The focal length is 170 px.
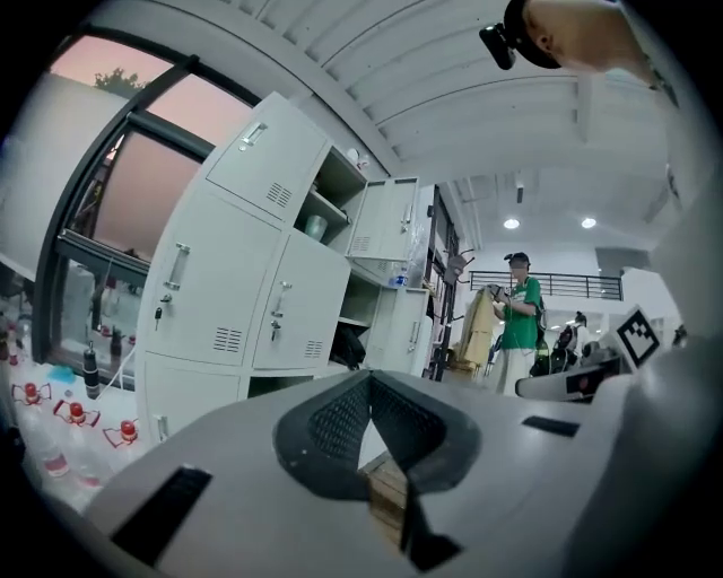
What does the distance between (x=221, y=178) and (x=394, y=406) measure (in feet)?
1.922

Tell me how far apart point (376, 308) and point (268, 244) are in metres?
0.595

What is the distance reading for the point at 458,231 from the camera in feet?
18.204

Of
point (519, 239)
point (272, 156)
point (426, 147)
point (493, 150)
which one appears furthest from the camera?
point (519, 239)

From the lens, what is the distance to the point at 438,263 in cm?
391.3

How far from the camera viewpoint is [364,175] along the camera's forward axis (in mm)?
740

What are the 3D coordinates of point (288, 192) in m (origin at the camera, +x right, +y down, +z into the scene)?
(-0.243, -0.311, 0.484)

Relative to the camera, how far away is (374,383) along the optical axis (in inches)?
3.88

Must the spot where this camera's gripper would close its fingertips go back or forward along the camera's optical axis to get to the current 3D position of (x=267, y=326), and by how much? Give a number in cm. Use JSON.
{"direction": "forward", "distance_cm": 34.9}

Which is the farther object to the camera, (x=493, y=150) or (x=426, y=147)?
(x=426, y=147)

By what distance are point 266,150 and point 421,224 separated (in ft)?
7.694

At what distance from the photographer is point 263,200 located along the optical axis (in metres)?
0.428

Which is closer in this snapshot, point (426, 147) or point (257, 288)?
point (257, 288)

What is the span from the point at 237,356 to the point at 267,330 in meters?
0.112

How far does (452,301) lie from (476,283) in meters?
6.212

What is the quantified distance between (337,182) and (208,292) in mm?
775

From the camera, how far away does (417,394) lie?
7.6 cm

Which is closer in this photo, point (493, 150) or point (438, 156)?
point (493, 150)

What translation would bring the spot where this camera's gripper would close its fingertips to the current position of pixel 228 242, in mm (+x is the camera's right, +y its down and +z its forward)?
(-359, -174, 259)

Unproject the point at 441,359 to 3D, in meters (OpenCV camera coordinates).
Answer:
(0.612, 0.565, 1.227)

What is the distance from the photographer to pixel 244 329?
40.9cm

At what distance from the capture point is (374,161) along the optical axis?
149.0 centimetres

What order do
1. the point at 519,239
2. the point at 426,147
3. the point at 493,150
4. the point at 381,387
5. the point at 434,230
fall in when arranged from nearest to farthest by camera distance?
the point at 381,387 < the point at 493,150 < the point at 426,147 < the point at 434,230 < the point at 519,239

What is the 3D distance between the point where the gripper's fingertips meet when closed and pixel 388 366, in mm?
722

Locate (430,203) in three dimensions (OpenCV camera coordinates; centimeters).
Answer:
(115.9, -146.3, 265.8)

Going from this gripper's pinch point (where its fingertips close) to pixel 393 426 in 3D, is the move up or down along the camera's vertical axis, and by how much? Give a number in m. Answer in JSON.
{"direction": "down", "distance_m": 0.022}

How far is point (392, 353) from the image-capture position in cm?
76.0
